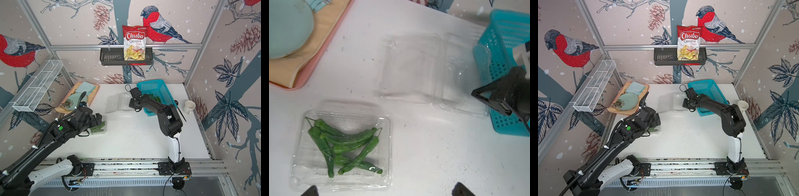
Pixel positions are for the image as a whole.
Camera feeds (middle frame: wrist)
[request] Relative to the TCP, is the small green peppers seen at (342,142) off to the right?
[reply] no
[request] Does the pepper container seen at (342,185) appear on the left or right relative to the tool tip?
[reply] left
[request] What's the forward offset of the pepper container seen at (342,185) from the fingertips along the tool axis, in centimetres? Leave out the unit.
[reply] 12.5
